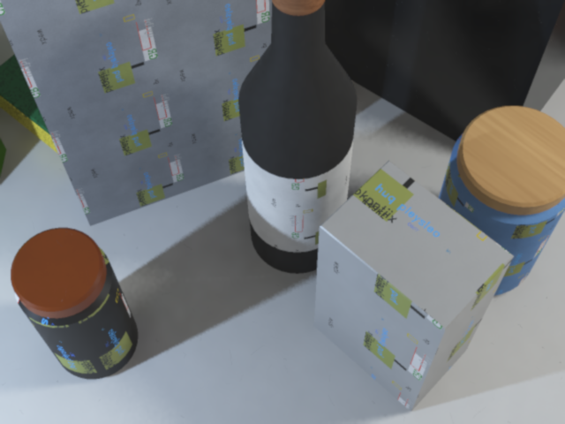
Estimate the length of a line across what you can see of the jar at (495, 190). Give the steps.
Real size ≈ 8.4 cm
Opposite edges: (448, 164), (556, 225)
Size in the image = √((556 − 448)² + (225 − 164)²) = 124 px
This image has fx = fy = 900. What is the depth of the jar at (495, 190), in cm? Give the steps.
Distance = focal length × real size / size in the image = 900 × 8.4 / 124 = 61.0 cm
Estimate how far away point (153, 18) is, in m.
0.562
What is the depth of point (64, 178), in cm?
76.2
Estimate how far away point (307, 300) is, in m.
0.707
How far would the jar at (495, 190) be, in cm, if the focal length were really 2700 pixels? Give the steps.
Distance = focal length × real size / size in the image = 2700 × 8.4 / 124 = 182.9 cm
